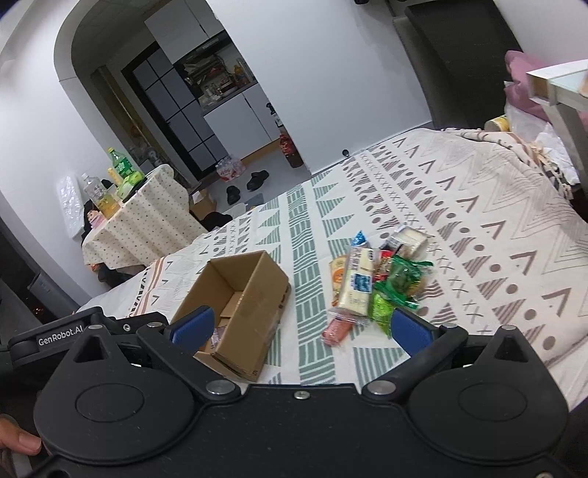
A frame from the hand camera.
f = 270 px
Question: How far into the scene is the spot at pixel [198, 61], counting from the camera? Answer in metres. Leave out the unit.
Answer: 2.512

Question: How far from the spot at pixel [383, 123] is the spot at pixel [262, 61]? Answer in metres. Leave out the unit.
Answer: 0.842

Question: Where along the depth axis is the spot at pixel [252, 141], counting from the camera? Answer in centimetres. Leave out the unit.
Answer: 278.0

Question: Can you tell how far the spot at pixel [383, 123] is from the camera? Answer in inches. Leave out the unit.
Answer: 62.4

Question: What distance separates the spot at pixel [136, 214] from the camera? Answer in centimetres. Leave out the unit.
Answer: 96.7

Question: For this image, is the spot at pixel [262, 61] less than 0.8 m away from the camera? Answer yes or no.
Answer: No.

